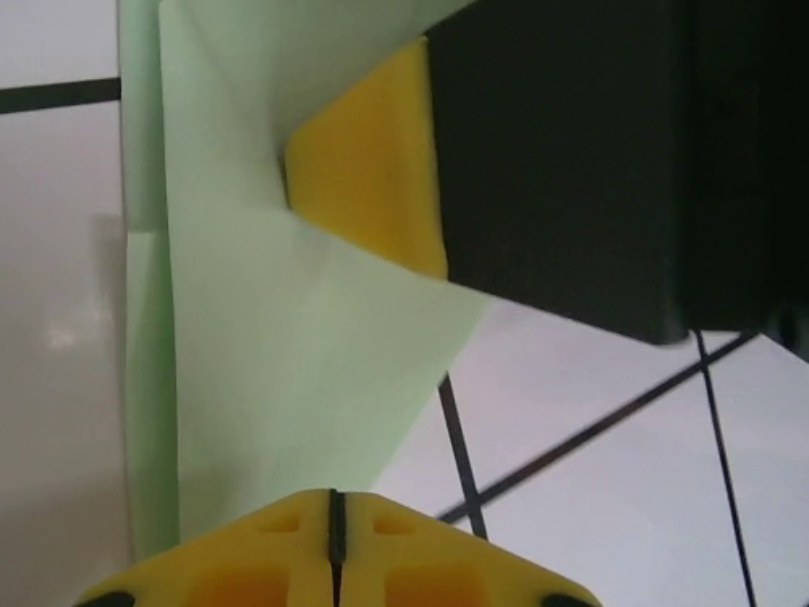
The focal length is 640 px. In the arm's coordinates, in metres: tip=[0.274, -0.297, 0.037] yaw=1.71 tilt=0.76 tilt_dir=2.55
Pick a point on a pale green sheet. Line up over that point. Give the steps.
Pale green sheet: pixel (316, 347)
Where the gripper would land: (254, 486)
Offset right in the image ≈ 0.013 m
Offset up in the image ≈ 0.025 m
Image right, in the arm's axes = (cos(yaw), sin(yaw)) = (cos(1.71), sin(1.71)) = (-0.139, 0.990)
Image up, in the arm's axes = (-sin(yaw), cos(yaw)) = (-0.990, -0.139)
Move = offset right × image right + offset up × image up = 0.013 × (-0.139, 0.990) + 0.025 × (-0.990, -0.139) = (-0.027, 0.009) m
New position = tip + move = (0.274, -0.297) + (-0.027, 0.009) = (0.247, -0.288) m
Length of the move = √((-0.027)² + 0.009²) = 0.028 m
Lined up already (within 0.02 m)? 0.028 ≥ 0.02, so no
